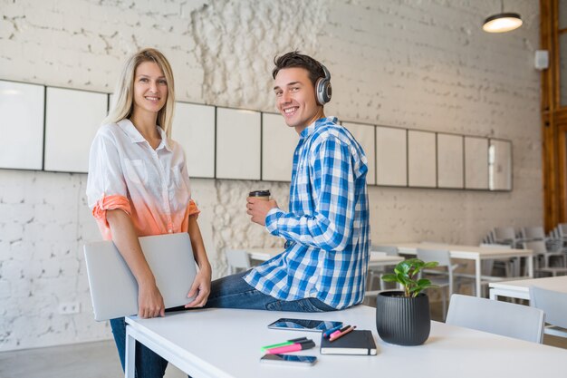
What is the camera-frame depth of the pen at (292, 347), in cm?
114.6
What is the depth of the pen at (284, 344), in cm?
117.7
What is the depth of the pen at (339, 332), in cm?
122.9
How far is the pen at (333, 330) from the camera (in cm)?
123.8
